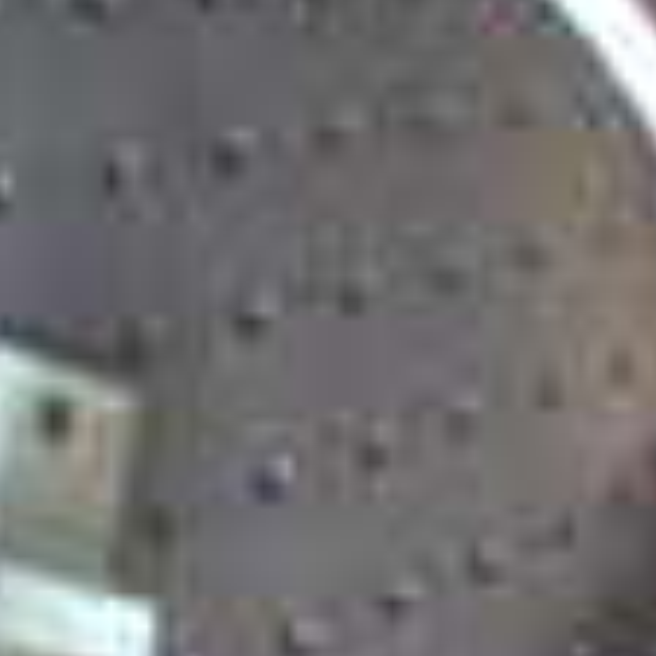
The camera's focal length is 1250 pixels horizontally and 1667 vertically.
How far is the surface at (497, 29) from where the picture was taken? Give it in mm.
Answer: 283 millimeters
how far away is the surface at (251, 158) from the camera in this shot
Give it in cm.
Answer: 24.8 centimeters
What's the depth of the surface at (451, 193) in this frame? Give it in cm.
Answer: 27.4 centimeters
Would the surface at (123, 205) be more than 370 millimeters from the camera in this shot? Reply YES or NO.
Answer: NO
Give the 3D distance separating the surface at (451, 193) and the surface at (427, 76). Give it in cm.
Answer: 2.0 centimeters
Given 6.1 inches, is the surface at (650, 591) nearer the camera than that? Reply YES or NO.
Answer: NO
